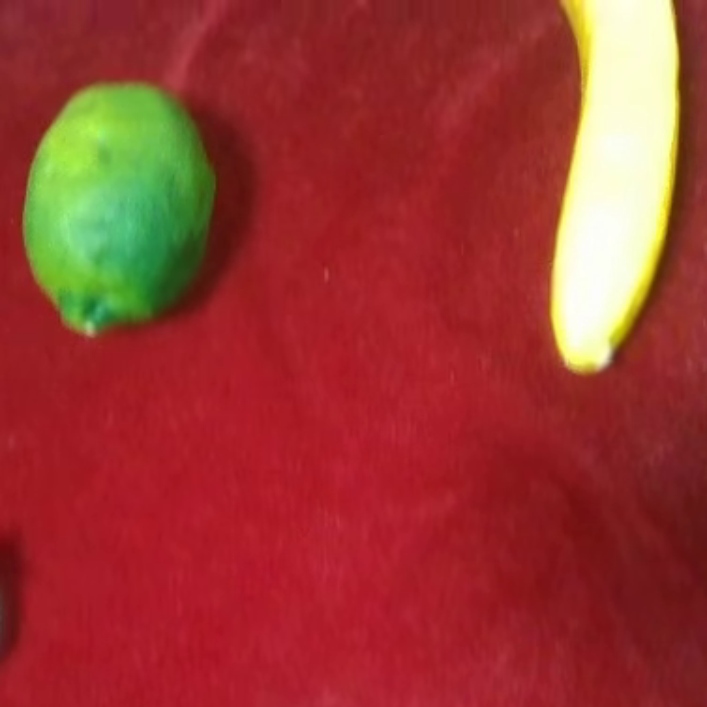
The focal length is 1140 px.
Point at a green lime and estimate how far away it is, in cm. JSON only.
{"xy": [119, 195], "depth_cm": 35.9}
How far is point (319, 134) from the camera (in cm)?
41.7
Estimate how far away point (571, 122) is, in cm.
40.2
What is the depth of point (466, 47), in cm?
41.6
